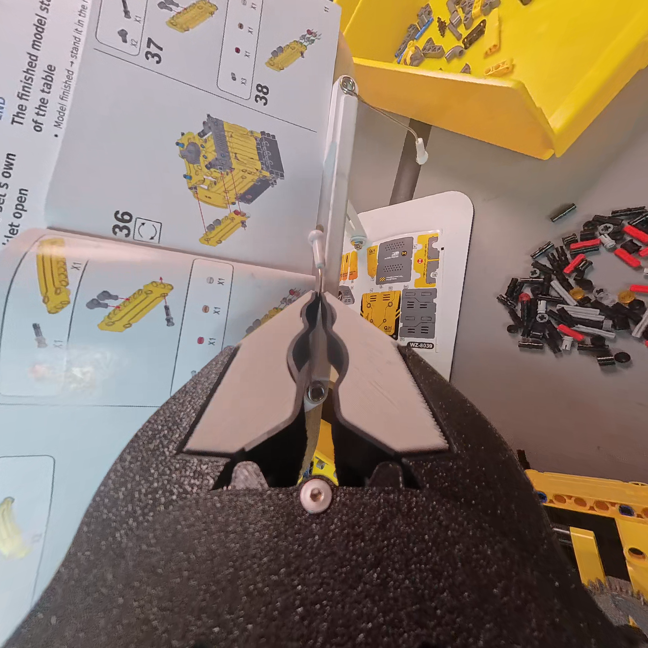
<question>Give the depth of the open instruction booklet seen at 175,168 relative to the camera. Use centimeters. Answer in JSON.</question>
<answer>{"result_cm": 14.3}</answer>
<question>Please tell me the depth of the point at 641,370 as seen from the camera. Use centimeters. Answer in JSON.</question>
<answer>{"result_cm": 18.0}</answer>
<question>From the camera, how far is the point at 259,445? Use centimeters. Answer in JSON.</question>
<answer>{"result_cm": 6.5}</answer>
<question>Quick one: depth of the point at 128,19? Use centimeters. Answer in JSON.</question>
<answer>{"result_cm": 14.0}</answer>
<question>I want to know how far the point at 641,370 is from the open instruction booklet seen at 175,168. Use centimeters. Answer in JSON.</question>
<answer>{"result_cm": 31.1}</answer>
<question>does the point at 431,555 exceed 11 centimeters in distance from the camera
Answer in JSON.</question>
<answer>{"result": false}</answer>
